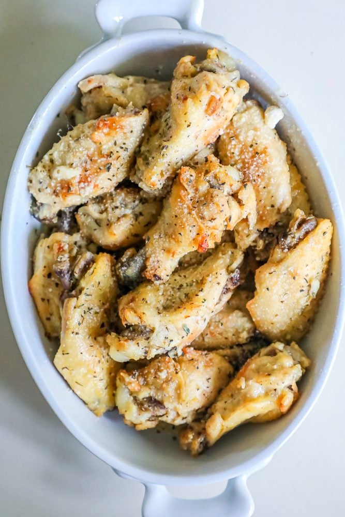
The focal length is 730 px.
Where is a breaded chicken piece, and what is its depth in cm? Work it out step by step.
Pixel: (91, 337)
Edge pixels: (88, 407), (97, 255)
Span in the image = √((97 - 88)² + (407 - 255)²) = 152 px
Actual span ≈ 8.3 cm
Distance = focal length × actual span / span in the image = 730 × 8.3 / 152 = 39.9 cm
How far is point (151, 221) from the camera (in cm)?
40.5
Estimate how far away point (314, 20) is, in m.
0.459
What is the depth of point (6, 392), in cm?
45.3
